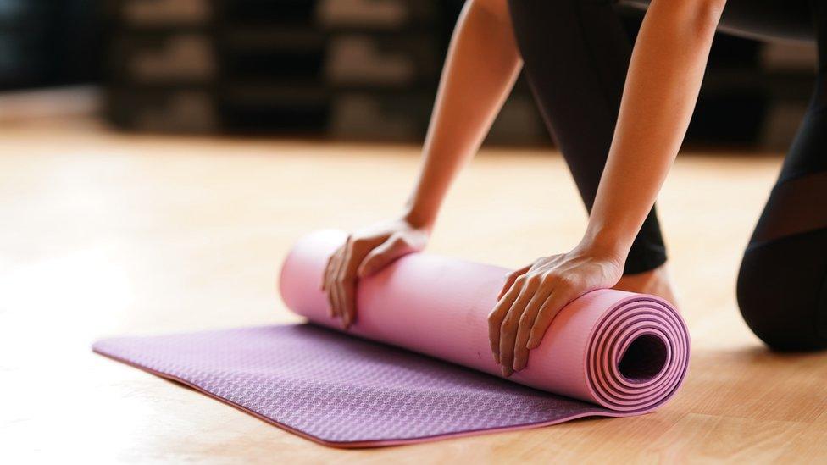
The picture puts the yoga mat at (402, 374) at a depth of 1.9 metres.
